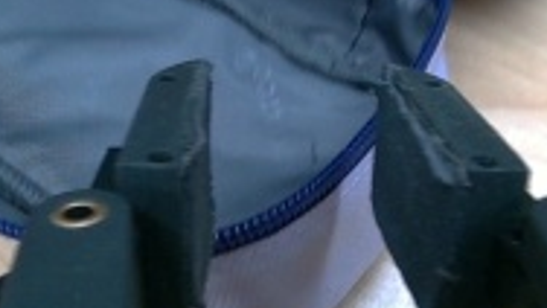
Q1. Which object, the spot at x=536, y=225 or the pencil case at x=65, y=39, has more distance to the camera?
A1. The pencil case at x=65, y=39

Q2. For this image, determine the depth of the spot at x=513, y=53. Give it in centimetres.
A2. 19.6 centimetres

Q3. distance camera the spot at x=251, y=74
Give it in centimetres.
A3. 18.3 centimetres

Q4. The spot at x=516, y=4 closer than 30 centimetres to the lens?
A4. Yep

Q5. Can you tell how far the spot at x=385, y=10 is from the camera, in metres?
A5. 0.173 metres

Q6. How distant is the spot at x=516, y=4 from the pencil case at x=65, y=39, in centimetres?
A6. 14.6 centimetres

